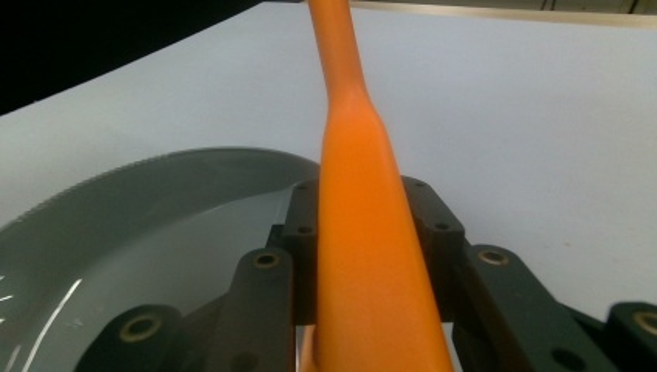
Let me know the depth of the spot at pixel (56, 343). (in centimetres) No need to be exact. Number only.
12
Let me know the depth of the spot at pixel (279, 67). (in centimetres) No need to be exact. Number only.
32
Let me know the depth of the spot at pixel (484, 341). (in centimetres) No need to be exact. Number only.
6
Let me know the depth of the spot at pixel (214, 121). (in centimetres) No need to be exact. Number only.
26
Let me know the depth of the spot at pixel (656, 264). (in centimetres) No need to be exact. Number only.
13
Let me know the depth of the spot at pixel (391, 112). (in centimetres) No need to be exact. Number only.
23
